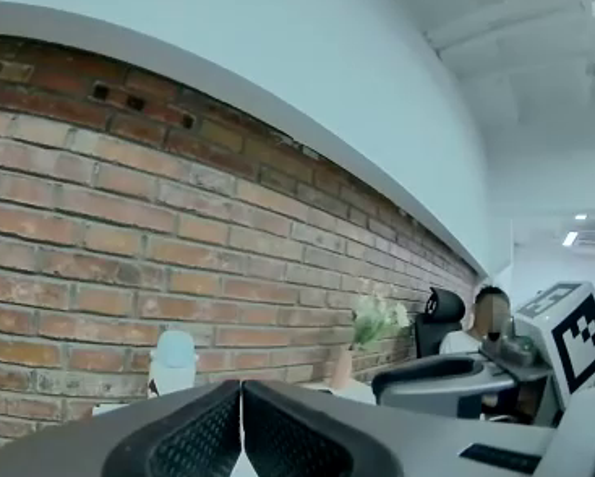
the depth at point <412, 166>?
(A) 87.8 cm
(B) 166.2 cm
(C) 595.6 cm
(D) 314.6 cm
(A) 87.8 cm
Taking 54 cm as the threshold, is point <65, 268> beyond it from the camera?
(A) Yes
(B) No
(B) No
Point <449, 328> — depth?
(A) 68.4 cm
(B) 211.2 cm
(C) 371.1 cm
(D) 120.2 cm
(D) 120.2 cm
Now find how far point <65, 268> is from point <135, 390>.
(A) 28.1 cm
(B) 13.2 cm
(A) 28.1 cm
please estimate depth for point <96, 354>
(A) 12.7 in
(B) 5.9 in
(A) 12.7 in
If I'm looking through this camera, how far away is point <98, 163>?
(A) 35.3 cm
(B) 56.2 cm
(A) 35.3 cm
